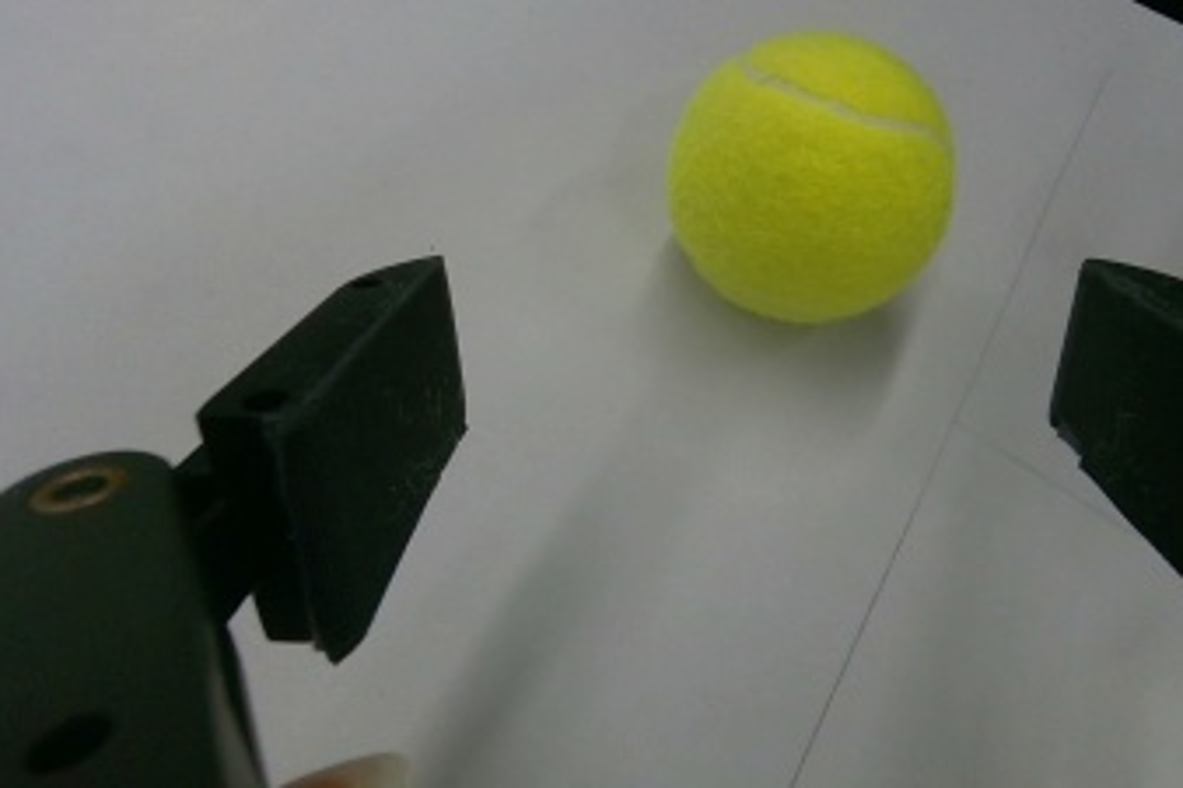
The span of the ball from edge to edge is 6.2 centimetres.
